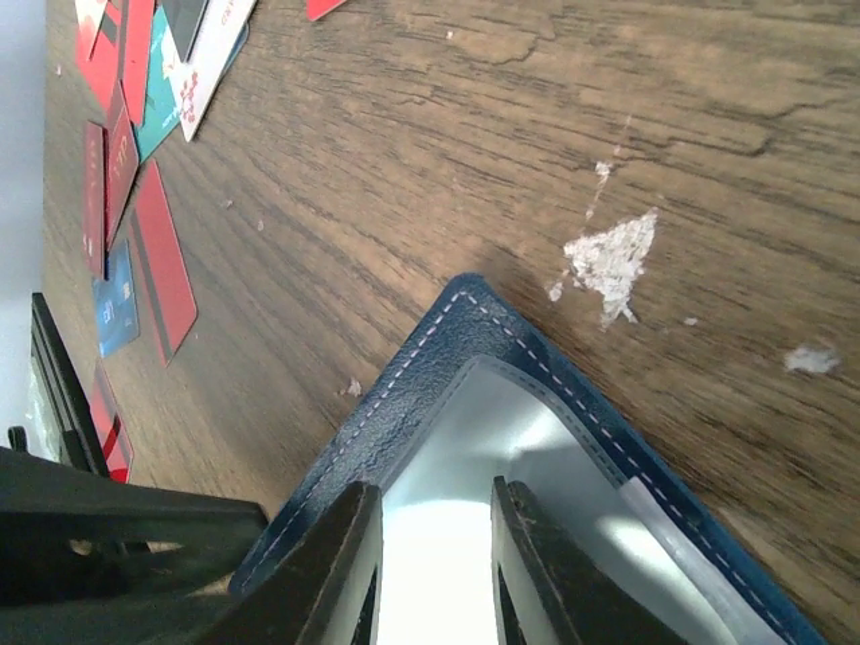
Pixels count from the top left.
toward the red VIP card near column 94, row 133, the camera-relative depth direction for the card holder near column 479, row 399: farther
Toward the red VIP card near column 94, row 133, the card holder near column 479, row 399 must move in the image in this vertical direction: up.
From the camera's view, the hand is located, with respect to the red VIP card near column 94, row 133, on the right.
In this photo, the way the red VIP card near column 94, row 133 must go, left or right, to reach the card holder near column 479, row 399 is right.
